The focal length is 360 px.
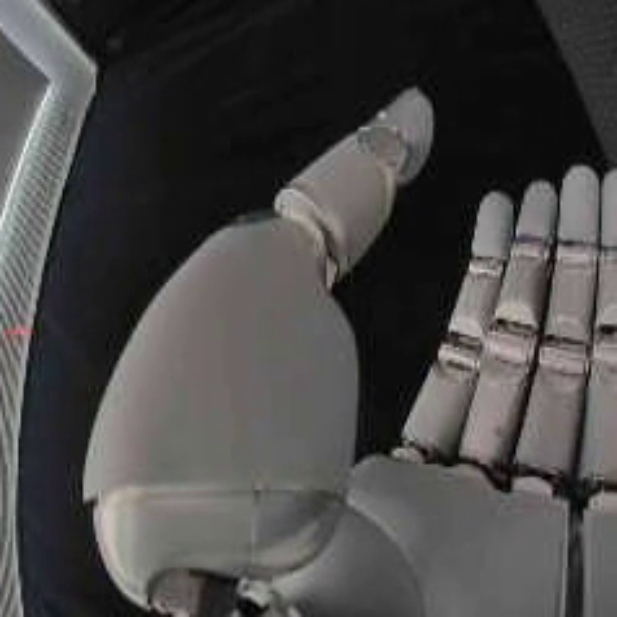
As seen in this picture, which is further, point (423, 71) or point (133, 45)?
point (133, 45)

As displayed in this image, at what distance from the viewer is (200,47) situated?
120.6 cm

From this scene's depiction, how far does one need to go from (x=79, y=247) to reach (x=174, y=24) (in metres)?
0.885

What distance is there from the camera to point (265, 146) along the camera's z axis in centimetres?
91.5

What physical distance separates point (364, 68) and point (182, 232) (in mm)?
619

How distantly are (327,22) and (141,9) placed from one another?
1.122 metres

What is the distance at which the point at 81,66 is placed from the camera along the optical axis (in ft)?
4.771

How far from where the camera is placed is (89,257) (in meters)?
1.181

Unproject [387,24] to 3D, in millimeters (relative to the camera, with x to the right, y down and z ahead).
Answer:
(203, -644, 848)

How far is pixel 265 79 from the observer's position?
989 mm

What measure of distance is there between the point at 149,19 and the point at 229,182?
1179 mm

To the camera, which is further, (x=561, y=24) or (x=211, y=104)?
(x=211, y=104)

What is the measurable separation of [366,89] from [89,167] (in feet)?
4.028

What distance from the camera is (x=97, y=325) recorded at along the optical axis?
1066mm

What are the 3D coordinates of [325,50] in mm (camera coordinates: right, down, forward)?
(30, -599, 919)

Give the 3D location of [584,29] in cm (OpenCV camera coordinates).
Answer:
(25.8, -21.3, 22.2)

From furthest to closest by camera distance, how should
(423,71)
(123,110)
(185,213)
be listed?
1. (123,110)
2. (185,213)
3. (423,71)

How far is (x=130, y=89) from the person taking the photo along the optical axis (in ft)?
4.486

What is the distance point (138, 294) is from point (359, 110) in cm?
73.9

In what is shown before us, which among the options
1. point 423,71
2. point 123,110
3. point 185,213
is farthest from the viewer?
point 123,110

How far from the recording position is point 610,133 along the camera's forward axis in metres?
0.230

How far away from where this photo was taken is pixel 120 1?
1.376 m

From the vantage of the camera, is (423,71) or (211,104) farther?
(211,104)
